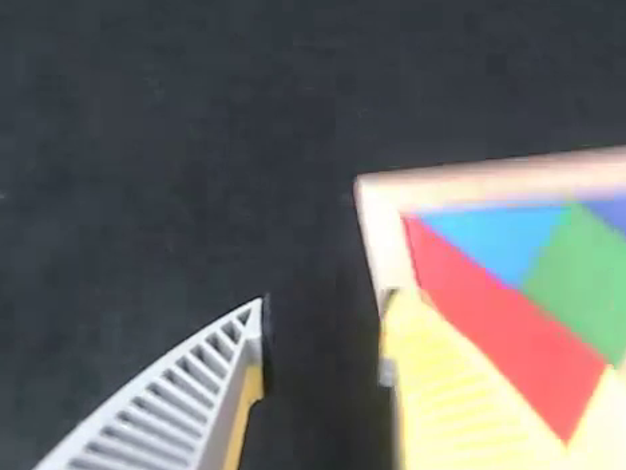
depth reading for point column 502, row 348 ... 0.171m.
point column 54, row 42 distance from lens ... 0.184m.
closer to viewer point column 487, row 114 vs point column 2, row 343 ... Point column 2, row 343.
